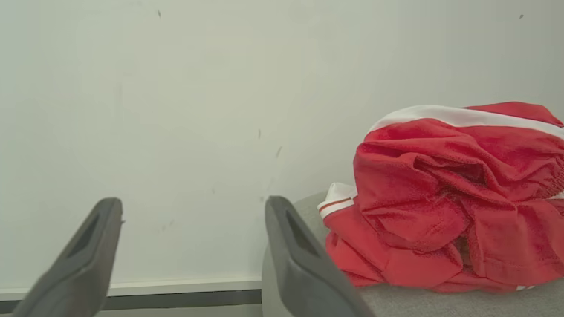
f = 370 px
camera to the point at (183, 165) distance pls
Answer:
Looks like 64.6 centimetres.
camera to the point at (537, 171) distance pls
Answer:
Looks like 33.2 centimetres.
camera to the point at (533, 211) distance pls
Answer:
Looks like 32.3 centimetres.
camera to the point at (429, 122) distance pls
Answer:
Looks like 37.9 centimetres.
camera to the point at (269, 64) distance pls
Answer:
Looks like 61.5 centimetres.
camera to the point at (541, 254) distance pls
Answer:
Looks like 31.8 centimetres.
